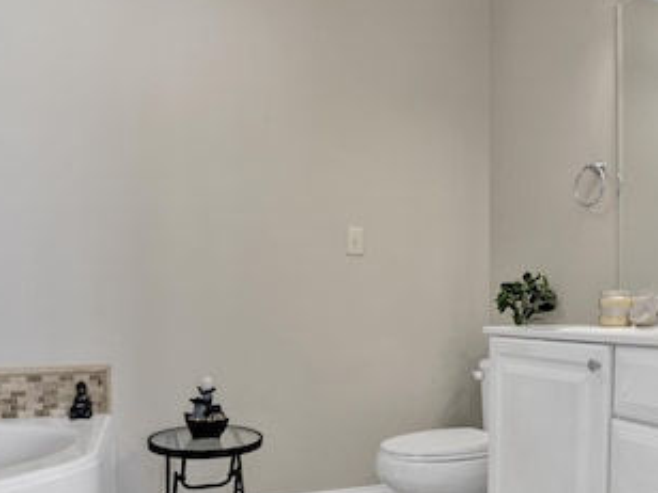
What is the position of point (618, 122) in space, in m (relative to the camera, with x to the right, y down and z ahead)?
(0.97, -0.41, 1.92)

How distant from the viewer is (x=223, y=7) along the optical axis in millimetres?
2507

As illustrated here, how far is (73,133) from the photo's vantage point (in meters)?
2.30

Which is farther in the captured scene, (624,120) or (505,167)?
(505,167)

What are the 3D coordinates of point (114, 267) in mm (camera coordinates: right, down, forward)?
(-758, 96, 2285)

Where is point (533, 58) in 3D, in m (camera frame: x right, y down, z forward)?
(0.85, -0.76, 2.46)

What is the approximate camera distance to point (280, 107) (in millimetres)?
2516

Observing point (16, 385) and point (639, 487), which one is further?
point (16, 385)

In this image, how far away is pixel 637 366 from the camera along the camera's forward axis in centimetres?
116

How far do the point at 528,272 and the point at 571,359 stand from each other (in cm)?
106

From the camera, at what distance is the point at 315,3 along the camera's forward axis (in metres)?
2.61

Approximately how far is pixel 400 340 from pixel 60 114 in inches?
59.8

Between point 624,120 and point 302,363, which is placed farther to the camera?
point 302,363

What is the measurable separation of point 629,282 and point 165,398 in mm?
1718

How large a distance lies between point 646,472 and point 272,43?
2.10m

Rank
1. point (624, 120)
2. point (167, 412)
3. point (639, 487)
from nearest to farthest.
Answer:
point (639, 487), point (624, 120), point (167, 412)

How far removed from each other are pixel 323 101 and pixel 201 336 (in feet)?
3.53

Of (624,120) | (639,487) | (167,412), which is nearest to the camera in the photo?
(639,487)

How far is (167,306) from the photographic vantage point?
232cm

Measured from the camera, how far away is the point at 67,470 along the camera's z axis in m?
1.47

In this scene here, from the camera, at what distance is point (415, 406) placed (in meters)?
2.53

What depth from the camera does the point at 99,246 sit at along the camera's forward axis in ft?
7.48

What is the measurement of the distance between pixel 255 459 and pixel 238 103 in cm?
141
